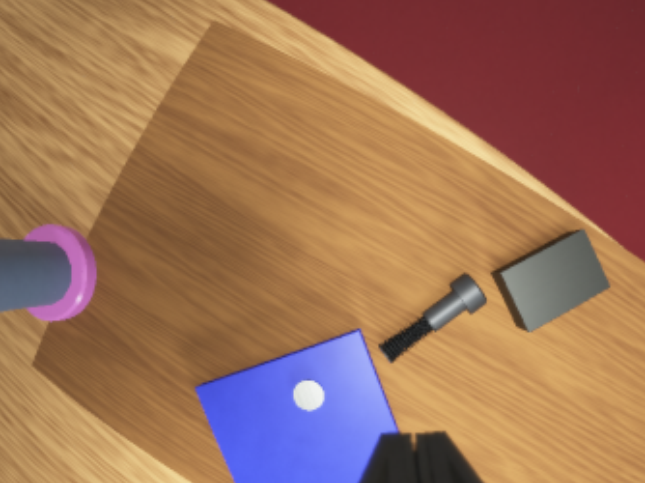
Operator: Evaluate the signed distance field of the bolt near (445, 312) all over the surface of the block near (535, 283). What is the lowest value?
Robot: Roughly 16 mm
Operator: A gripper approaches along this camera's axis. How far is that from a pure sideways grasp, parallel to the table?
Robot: Roughly 83°
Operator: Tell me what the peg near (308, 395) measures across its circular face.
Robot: Roughly 25 mm
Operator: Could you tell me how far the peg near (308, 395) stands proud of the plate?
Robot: Roughly 6 mm
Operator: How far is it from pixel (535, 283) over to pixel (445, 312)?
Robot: Roughly 75 mm
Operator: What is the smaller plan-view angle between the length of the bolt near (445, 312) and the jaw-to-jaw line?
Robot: Roughly 36°
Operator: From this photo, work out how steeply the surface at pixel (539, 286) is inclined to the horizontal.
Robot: Roughly 0°
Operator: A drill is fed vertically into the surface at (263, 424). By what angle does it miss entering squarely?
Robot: Roughly 0°
